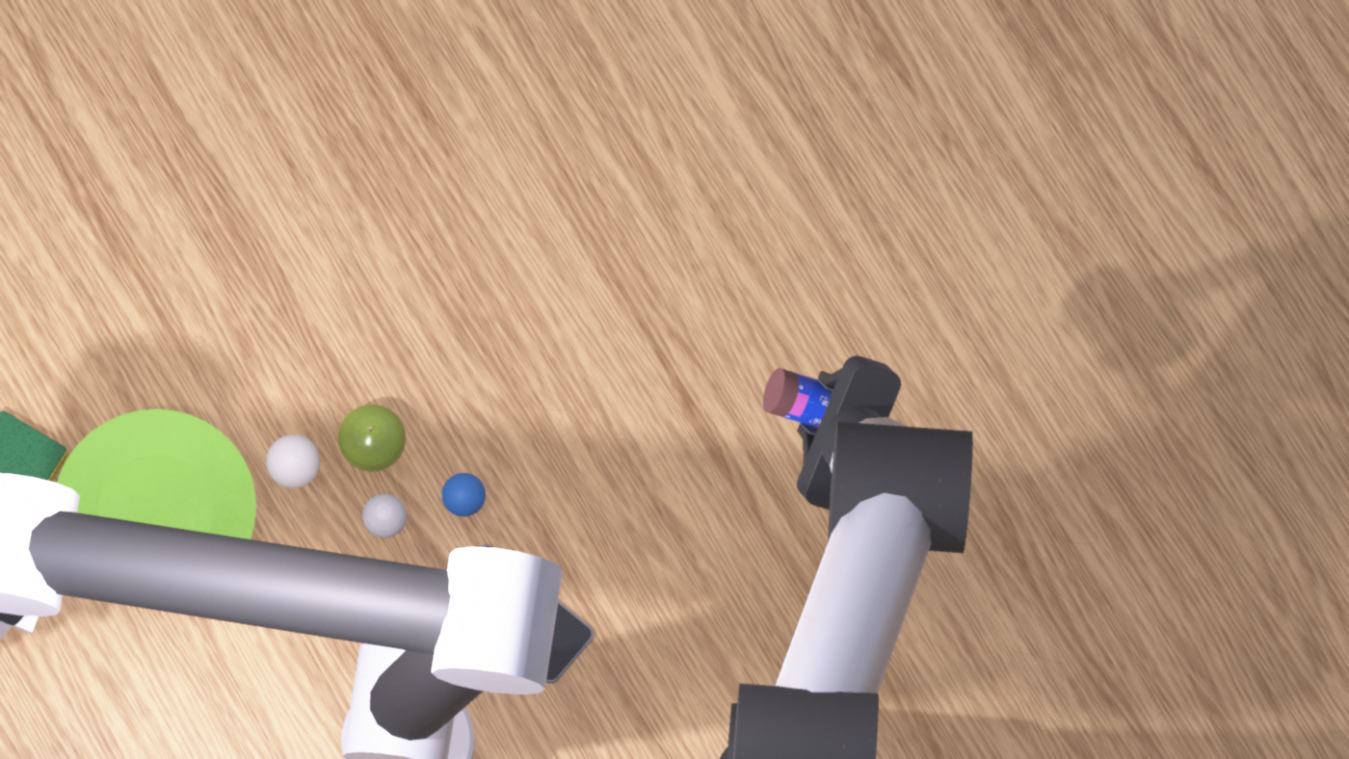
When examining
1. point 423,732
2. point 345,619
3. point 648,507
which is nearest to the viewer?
point 345,619

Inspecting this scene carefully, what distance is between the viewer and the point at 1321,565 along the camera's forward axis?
18.328 ft

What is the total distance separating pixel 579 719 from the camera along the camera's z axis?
5.538 metres

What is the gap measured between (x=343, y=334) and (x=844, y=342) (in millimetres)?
490

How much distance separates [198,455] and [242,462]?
0.146 ft

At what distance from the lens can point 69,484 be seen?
5571 mm

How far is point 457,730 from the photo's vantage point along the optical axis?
5498 millimetres

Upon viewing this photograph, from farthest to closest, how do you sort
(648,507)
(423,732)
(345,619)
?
(648,507) → (423,732) → (345,619)

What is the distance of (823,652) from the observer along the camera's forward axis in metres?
4.908

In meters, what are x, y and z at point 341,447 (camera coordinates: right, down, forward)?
(-0.321, 0.066, 5.558)

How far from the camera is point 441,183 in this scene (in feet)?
18.587

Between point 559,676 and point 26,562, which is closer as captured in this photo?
point 26,562

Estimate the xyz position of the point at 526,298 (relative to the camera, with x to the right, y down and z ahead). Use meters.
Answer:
(-0.145, -0.080, 5.638)

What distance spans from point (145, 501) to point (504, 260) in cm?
42.4

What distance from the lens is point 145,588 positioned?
16.271ft

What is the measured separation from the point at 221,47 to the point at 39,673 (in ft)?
2.137

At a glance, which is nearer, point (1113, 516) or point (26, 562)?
point (26, 562)

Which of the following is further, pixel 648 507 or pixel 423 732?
pixel 648 507

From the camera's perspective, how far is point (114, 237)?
5.647 meters

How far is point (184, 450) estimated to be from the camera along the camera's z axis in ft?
18.333

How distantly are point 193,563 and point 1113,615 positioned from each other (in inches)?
41.34

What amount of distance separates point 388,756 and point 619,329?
0.558 metres

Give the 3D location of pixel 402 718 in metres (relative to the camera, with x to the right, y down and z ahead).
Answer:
(-0.246, 0.306, 5.210)
